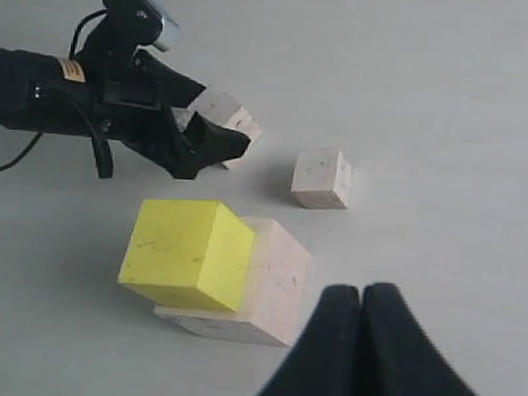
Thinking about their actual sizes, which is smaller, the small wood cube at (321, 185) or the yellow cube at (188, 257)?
The small wood cube.
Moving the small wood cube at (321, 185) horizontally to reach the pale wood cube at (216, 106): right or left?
Left.
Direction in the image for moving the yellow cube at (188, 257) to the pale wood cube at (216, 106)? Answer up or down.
Up.
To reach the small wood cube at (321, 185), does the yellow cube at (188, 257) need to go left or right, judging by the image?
Right.
